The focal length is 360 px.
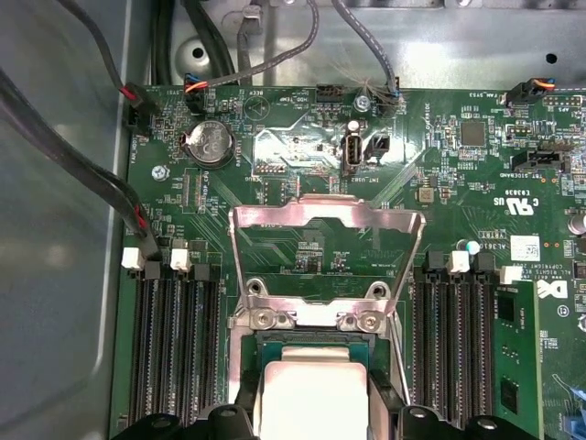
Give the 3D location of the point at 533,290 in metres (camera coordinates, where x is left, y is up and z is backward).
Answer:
(-0.087, -0.024, -0.130)

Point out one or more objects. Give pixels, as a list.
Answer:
- cpu cover (321,213)

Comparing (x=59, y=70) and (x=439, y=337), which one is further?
(x=439, y=337)

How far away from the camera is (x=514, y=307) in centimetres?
14.1

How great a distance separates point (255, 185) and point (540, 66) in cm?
16.1

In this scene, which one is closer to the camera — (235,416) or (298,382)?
(235,416)

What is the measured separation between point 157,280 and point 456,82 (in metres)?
0.178

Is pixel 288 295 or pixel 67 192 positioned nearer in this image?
pixel 67 192

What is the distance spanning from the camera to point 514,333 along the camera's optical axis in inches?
5.53

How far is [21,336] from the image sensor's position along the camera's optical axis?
0.112 m

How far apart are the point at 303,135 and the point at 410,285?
0.278 ft

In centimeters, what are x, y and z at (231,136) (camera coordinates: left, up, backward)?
(2.9, 4.1, -16.7)

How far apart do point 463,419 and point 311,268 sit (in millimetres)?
91

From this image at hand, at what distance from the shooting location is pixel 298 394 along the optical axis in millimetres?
144

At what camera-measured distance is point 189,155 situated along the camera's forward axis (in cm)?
16.7

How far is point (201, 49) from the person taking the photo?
0.631 ft

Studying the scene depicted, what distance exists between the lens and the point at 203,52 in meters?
0.192

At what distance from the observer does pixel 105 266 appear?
15.9 centimetres
